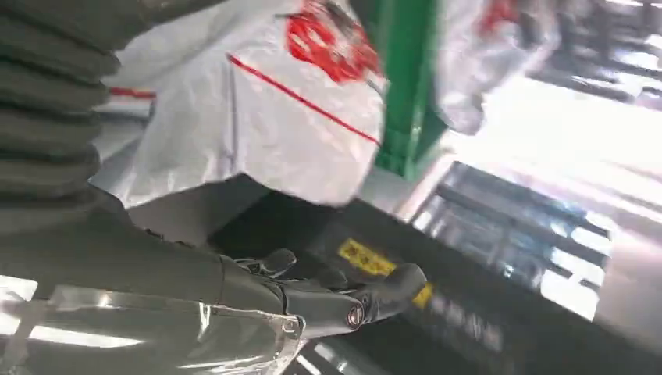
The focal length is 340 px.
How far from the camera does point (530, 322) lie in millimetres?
276

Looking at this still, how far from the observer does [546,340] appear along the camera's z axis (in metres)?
0.27

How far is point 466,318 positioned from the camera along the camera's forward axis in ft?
0.92

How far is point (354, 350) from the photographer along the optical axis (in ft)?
0.86

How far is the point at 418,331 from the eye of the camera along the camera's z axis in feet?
0.89

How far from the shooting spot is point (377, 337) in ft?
0.89

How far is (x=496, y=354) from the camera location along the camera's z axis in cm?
25.8

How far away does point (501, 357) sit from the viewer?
25.6 centimetres

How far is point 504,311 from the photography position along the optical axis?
283 millimetres

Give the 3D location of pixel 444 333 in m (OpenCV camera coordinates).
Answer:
(0.091, 0.115, 0.271)
